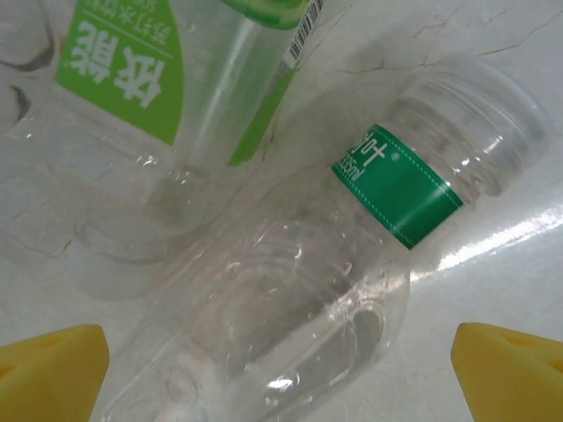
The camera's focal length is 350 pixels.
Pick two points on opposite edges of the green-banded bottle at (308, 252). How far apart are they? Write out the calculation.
True span ~ 8.6 cm
Endpoints: (265, 196), (385, 352)
Apparent span = sqrt((385 - 265)**2 + (352 - 196)**2) = 197 px
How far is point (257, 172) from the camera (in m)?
0.14
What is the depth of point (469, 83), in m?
0.09
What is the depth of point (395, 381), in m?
0.15
